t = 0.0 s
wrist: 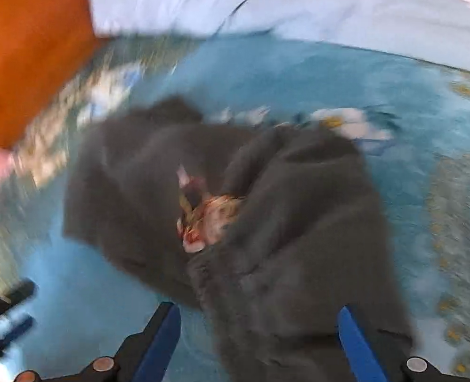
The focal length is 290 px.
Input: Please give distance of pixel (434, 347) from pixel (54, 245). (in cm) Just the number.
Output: 45.4
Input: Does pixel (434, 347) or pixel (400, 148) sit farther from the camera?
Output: pixel (400, 148)
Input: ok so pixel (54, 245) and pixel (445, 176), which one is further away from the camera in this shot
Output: pixel (54, 245)
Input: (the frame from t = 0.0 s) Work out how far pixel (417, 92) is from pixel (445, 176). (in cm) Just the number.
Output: 13.8
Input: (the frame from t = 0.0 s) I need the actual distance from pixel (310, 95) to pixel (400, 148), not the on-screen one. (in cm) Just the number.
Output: 13.6
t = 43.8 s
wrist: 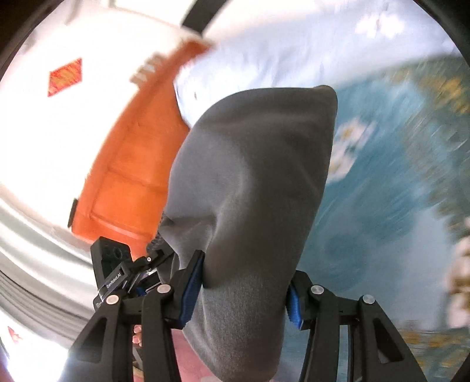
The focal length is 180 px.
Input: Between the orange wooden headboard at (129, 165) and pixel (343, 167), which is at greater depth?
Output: orange wooden headboard at (129, 165)
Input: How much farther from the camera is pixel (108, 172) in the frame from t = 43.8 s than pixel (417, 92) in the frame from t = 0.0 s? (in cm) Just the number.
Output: 51.0
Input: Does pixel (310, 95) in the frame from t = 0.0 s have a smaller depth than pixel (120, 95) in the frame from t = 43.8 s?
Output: Yes.
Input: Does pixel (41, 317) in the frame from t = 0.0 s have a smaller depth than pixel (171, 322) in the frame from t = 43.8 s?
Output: No.
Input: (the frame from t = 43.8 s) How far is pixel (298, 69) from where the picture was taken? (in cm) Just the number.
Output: 46.2
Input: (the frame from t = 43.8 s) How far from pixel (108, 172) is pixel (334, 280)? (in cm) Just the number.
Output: 109.1
